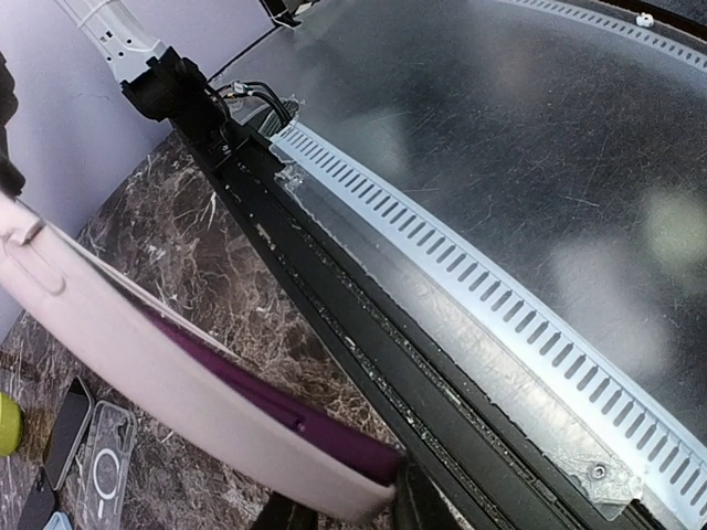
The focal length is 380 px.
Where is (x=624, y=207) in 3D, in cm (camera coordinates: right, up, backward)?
(20.4, 4.3, -22.1)

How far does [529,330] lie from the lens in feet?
0.711

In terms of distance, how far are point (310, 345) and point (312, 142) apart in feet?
0.733

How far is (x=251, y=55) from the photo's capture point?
0.608m

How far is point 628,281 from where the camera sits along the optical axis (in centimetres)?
20.0

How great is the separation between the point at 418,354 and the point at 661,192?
0.223 meters

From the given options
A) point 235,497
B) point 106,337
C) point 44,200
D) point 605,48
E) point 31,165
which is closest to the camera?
point 106,337

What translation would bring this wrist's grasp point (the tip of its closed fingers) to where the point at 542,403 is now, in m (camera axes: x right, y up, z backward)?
(0.115, -0.027, -0.101)

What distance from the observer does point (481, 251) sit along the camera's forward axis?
10.11 inches

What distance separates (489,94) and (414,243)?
7.06 inches

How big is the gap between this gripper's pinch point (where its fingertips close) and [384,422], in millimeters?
149

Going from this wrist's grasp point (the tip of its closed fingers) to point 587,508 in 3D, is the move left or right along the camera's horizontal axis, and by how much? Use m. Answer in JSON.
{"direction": "right", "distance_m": 0.045}

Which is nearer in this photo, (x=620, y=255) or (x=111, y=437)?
(x=620, y=255)

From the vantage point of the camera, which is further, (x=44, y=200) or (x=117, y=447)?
(x=44, y=200)

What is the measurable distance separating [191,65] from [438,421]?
46.1 cm

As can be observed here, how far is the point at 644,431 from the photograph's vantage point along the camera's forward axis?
0.513 ft

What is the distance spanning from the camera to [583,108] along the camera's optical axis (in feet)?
0.898

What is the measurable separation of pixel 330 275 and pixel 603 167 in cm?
23.8

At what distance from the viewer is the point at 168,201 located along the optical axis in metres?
0.472

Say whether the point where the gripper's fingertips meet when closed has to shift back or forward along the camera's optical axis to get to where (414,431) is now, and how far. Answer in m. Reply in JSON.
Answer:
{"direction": "forward", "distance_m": 0.129}

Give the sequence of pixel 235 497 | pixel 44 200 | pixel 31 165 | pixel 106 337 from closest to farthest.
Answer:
pixel 106 337, pixel 235 497, pixel 31 165, pixel 44 200

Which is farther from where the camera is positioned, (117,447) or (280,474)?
(117,447)

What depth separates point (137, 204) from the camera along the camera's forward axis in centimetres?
51.3

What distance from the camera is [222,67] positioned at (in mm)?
643

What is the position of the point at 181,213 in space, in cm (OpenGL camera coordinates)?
(-20.3, 6.5, -44.2)

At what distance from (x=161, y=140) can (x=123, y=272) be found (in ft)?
1.048

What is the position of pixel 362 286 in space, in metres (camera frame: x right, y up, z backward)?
(0.014, -0.015, -0.285)
